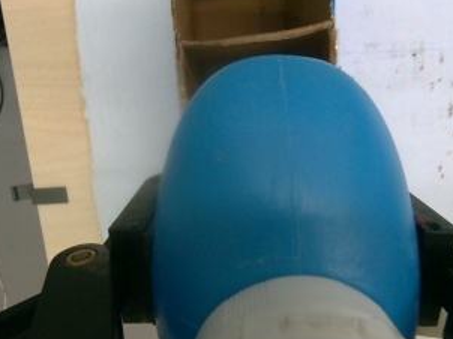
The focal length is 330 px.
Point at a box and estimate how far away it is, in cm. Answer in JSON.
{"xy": [234, 26], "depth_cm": 36.0}
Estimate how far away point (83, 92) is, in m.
0.382
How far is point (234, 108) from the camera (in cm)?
7.8
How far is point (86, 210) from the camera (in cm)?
41.8
